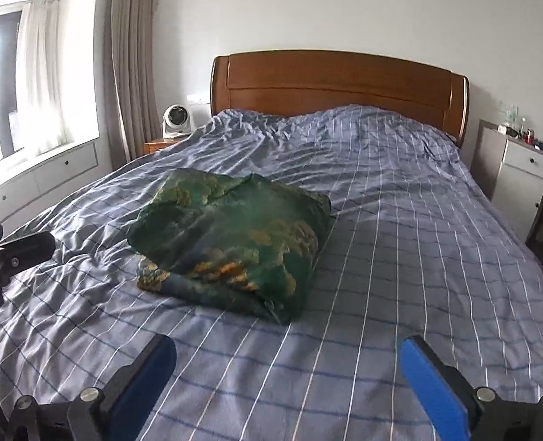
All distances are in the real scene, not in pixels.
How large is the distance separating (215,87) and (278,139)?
95.6cm

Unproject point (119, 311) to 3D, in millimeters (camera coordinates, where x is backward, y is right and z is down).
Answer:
(-367, -243, 134)

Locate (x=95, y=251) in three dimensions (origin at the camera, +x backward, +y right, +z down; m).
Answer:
(-0.516, -0.393, 0.056)

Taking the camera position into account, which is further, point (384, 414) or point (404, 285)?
point (404, 285)

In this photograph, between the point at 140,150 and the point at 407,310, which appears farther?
the point at 140,150

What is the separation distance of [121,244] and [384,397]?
55.9 centimetres

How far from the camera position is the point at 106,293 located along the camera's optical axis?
40.0 cm

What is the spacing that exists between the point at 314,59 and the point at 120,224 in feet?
5.694

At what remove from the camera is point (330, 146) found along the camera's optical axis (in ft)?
4.503

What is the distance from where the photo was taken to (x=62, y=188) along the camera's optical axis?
1.792 meters

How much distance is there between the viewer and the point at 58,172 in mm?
1727

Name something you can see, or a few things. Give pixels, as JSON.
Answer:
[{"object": "white desk", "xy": [536, 170]}]

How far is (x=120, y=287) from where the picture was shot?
0.415 meters

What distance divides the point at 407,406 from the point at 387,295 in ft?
0.645

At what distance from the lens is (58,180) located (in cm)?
174.8

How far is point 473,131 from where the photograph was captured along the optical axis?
1.601m

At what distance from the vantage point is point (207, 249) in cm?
35.7
